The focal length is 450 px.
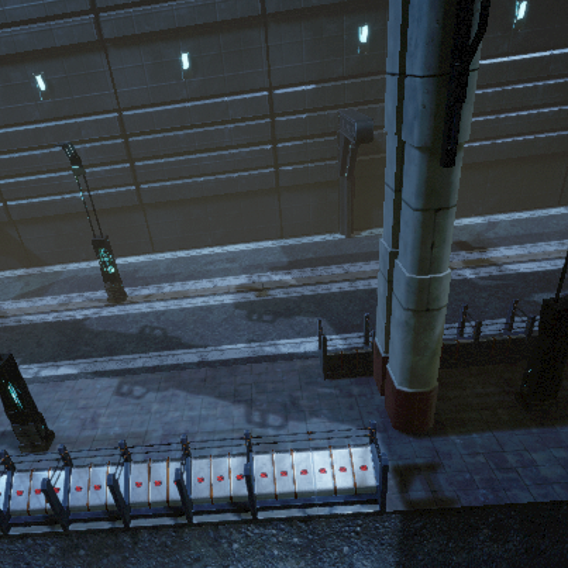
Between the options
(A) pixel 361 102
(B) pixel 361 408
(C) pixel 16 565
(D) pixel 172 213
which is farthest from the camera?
(D) pixel 172 213

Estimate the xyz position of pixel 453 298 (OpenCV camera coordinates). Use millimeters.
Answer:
(5218, 549, 14794)

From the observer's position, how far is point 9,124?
60.8ft

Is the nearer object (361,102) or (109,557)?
(109,557)

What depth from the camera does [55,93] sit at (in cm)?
1807

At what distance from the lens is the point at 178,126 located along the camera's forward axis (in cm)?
1872

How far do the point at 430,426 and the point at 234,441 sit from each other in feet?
13.7

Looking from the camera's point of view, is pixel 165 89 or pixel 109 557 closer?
pixel 109 557

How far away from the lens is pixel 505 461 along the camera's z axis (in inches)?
344

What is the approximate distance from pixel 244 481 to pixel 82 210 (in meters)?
15.9

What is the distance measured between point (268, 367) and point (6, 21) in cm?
1586

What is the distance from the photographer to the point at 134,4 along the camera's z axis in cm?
1709

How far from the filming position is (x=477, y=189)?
20935 mm

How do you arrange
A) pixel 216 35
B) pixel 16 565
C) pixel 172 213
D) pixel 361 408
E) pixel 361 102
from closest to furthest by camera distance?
pixel 16 565, pixel 361 408, pixel 216 35, pixel 361 102, pixel 172 213

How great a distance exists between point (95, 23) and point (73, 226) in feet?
25.8

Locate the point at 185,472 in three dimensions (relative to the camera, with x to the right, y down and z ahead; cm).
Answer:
(-189, 362, 807)

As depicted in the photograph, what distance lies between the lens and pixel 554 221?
19925 millimetres

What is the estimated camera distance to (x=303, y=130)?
19.2 metres

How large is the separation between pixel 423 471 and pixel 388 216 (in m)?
4.97

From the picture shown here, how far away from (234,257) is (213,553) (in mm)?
13431

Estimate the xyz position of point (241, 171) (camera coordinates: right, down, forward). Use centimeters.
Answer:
(-190, -464, 1984)

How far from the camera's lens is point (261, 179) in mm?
19827

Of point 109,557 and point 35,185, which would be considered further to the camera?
point 35,185
